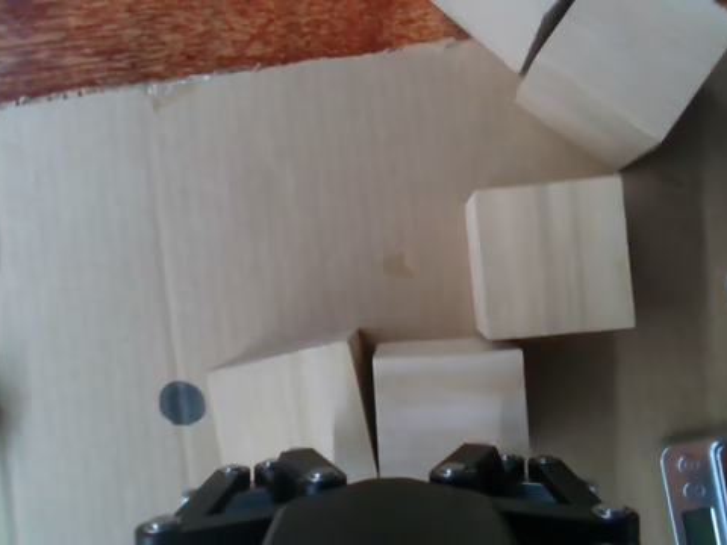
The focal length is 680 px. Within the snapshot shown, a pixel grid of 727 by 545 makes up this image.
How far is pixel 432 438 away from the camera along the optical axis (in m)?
0.274

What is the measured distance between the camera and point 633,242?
0.326m

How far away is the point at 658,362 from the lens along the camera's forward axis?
1.066ft

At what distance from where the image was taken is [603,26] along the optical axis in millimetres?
269

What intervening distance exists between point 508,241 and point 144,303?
0.593ft

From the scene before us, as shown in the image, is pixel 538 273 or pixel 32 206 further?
pixel 32 206

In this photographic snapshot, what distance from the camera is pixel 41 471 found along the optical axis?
1.128ft

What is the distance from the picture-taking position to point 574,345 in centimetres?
32.7

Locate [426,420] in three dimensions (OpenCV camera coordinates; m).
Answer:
(0.025, 0.059, 0.274)

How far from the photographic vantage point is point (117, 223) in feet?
1.123

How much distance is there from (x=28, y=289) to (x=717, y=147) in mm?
342

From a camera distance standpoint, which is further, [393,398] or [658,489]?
[658,489]

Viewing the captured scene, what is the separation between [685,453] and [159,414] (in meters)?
0.252

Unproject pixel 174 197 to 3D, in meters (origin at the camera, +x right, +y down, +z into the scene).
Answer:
(-0.092, -0.037, 0.341)

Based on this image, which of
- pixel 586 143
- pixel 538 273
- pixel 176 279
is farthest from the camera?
pixel 176 279

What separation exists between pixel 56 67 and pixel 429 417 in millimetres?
253

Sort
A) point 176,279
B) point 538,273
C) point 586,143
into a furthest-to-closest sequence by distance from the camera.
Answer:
point 176,279, point 586,143, point 538,273

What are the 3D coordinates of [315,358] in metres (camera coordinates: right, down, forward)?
(-0.019, 0.034, 0.277)

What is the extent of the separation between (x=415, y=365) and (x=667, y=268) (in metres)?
0.141

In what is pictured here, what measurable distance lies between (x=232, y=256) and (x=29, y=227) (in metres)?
0.100

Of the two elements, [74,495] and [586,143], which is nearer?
[586,143]

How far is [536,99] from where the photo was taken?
0.308m

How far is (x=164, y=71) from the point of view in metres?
0.347
